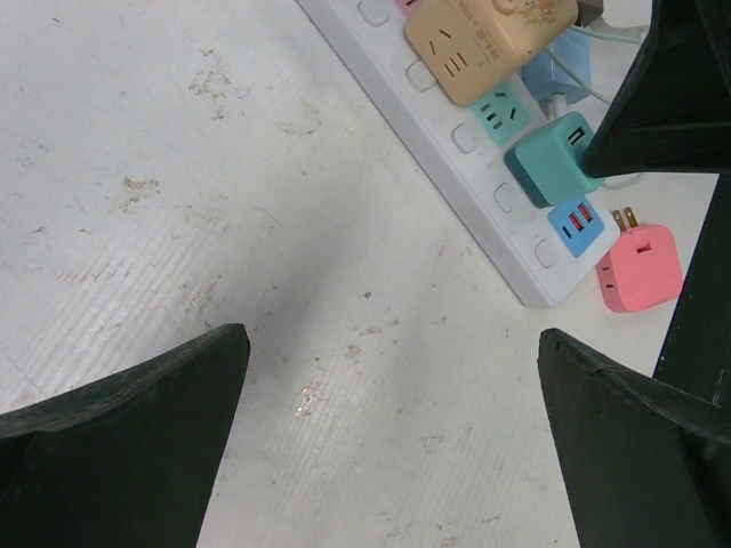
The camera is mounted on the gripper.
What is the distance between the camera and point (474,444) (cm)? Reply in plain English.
Measured from the camera, point (474,444) is 29.6 centimetres away.
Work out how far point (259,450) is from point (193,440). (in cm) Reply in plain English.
The segment joining point (259,450) and point (193,440) has a length of 15.0 centimetres.
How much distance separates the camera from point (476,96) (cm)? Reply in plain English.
The camera is separated from point (476,96) by 25.8 centimetres.
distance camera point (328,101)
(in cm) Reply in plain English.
The range from the camera to point (328,101) is 28.6 centimetres.
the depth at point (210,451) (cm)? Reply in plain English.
Point (210,451) lies at roughly 12.6 centimetres from the camera.
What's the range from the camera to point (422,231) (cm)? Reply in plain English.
Measured from the camera, point (422,231) is 29.7 centimetres away.
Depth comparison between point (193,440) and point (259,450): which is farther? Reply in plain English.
Between point (193,440) and point (259,450), the greater distance from the camera belongs to point (259,450).
